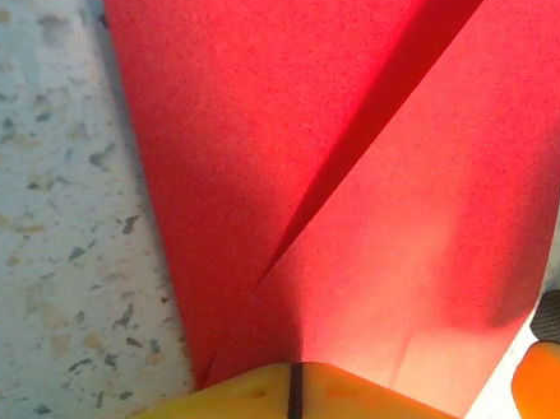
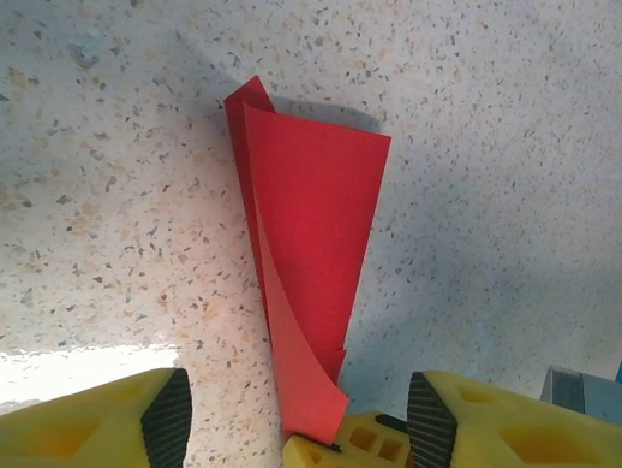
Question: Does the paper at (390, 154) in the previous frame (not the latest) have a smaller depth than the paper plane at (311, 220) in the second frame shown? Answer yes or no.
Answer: Yes

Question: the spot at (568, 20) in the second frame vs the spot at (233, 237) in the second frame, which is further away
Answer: The spot at (568, 20) in the second frame

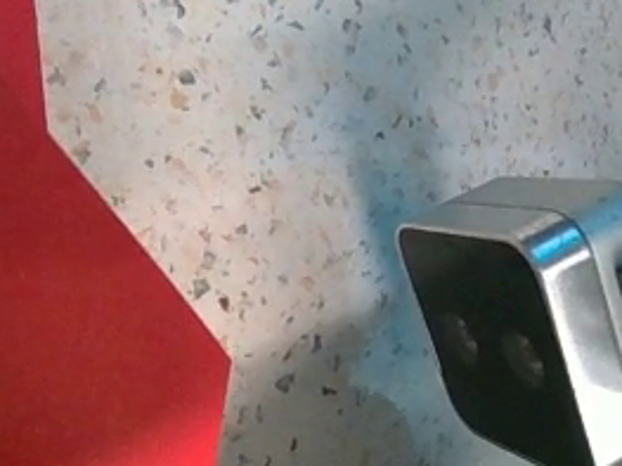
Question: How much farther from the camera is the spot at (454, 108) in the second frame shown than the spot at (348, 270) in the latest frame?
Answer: 6.4 cm

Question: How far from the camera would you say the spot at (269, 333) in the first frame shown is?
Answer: 8.5 cm

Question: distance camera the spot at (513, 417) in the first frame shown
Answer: 16.4 cm

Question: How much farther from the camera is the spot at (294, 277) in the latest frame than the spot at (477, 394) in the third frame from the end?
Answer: 2.2 cm

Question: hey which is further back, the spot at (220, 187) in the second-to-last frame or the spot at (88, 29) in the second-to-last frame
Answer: The spot at (220, 187) in the second-to-last frame

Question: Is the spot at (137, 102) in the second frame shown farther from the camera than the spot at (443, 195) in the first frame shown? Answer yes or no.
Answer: Yes

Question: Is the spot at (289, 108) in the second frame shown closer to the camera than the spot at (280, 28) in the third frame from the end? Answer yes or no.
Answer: No

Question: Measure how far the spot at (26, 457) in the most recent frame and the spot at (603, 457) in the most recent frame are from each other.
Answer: 8.0 cm

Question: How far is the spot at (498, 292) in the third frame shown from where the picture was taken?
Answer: 13.5 cm

